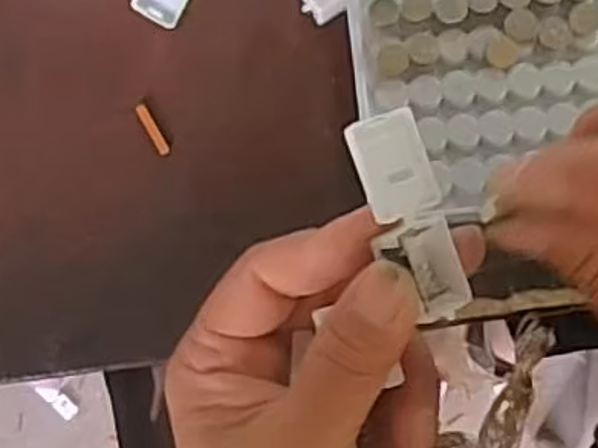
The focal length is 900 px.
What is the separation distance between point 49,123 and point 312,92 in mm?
105

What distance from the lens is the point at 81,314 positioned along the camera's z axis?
0.343 m

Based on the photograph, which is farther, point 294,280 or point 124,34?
point 124,34

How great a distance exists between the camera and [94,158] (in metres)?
0.351

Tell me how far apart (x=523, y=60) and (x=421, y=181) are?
10.8cm

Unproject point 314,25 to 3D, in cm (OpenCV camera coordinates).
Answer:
(0.6, -7.8, 35.2)

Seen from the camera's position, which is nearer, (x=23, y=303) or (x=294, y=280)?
(x=294, y=280)

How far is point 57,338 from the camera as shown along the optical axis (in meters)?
0.343

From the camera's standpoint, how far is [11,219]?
35.0 centimetres

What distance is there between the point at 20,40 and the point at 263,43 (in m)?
0.098

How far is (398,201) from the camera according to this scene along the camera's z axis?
23.7 centimetres

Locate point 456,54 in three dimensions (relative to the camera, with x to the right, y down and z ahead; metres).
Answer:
(0.056, -0.061, 0.328)

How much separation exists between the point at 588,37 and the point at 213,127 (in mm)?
142

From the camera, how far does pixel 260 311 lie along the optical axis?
260 millimetres

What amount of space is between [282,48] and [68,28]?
8.7 cm

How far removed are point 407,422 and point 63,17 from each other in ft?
0.699

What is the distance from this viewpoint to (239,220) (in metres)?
0.344

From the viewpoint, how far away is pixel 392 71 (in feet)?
1.063

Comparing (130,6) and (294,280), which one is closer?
(294,280)

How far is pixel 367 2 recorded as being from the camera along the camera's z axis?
332 mm

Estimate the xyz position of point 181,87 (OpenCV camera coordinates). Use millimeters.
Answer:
(-47, -54, 355)
